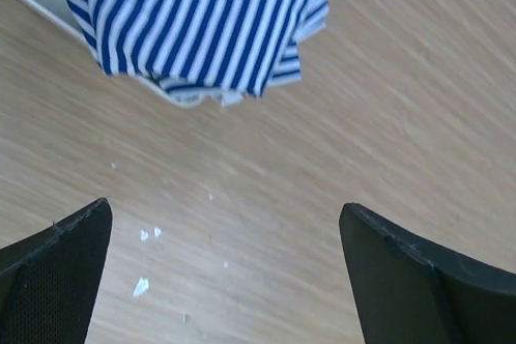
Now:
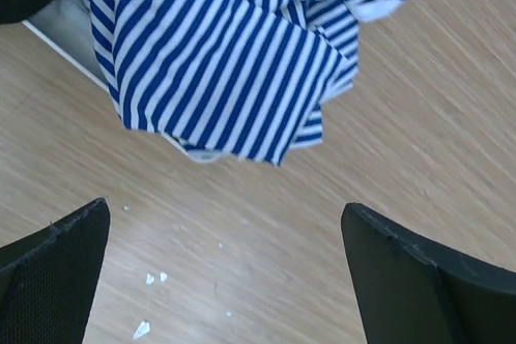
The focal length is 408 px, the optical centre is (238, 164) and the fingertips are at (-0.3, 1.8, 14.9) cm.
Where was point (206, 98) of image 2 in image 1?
[184, 33]
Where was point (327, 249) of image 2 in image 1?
[316, 193]
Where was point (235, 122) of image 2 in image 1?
[214, 55]
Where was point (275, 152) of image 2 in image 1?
[256, 83]
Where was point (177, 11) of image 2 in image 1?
out of view
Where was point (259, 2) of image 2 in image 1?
out of view
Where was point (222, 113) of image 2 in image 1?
[200, 46]
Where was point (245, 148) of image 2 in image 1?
[226, 80]
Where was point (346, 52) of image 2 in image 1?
out of view
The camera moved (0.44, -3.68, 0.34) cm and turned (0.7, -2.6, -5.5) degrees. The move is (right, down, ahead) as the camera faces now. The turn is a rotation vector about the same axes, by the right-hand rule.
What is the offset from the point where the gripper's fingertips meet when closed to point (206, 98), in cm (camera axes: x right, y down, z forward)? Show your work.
In image 1: (184, 33)
Lens distortion: small
Without the rotation = (184, 33) rotated by (-0.7, 2.6, 5.5) degrees = (215, 35)
Parallax in y = 35 - 98 = -63 px
Pixels from centre = 35 - 164 = -129 px
Depth = (focal length * move down - pixels from centre * move ahead) / parallax = (408 * (-3.68) - (-129) * 0.34) / (-63) = (-1501.44 - (-43.86)) / (-63) = -1457.58 / (-63) = 23.1 cm
Right of the camera = (x - centre x) * depth / focal length = (206 - 238) * 23.1 / 408 = -1.8 cm
Down from the camera = (y - centre y) * depth / focal length = (98 - 164) * 23.1 / 408 = -3.7 cm
Offset = (right, down, depth) - fingertips = (-1.8, -3.7, 23.1) - (-0.3, 1.8, 14.9) = (-1.5, -5.5, 8.2) cm
Between the fingers? no
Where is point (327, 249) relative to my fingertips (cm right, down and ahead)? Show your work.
In image 1: (316, 193)
Lens distortion: small
Without the rotation = (316, 193) rotated by (-0.7, 2.6, 5.5) degrees = (332, 207)
Parallax in y = 207 - 249 = -42 px
Pixels from centre = 207 - 164 = 43 px
Depth = (focal length * move down - pixels from centre * move ahead) / parallax = (408 * (-3.68) - 43 * 0.34) / (-42) = (-1501.44 - 14.62) / (-42) = -1516.06 / (-42) = 36.1 cm
Right of the camera = (x - centre x) * depth / focal length = (327 - 238) * 36.1 / 408 = 7.9 cm
Down from the camera = (y - centre y) * depth / focal length = (249 - 164) * 36.1 / 408 = 7.5 cm
Offset = (right, down, depth) - fingertips = (7.9, 7.5, 36.1) - (-0.3, 1.8, 14.9) = (8.2, 5.7, 21.2) cm
Between the fingers? no
